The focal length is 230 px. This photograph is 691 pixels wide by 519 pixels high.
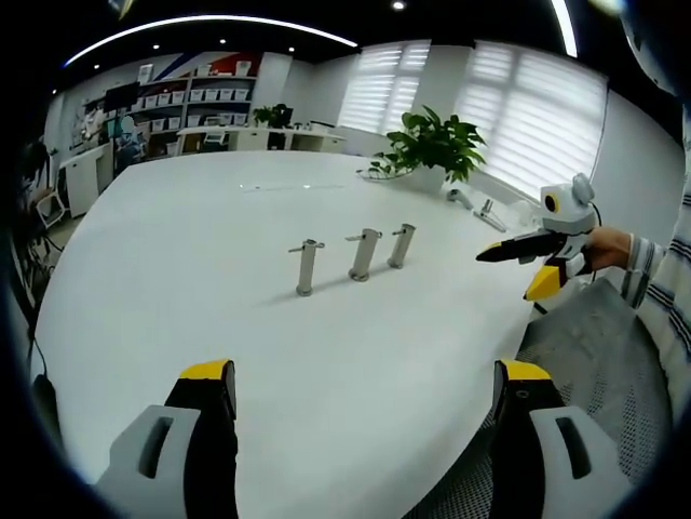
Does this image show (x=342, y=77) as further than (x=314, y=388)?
Yes

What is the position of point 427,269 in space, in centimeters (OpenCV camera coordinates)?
(10.7, 0.9, 36.1)

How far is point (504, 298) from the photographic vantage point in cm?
34.9

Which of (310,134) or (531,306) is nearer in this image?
(531,306)

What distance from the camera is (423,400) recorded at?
171 mm

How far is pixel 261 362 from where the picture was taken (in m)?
0.166

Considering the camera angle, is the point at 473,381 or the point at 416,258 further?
the point at 416,258

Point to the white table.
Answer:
(162, 249)

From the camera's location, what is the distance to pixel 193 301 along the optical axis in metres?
0.190

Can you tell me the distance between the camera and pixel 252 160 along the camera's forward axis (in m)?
0.724

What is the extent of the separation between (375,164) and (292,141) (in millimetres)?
3663

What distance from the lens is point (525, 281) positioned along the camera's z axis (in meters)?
0.442

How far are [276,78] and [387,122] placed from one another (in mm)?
3112

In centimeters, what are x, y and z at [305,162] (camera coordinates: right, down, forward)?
(-22.2, -40.1, 82.7)

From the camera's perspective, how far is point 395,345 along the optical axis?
0.718ft

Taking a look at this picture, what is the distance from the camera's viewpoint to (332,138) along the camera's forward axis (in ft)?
9.706

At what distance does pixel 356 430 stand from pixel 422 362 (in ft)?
0.320

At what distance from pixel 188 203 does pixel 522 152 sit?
2.640 meters
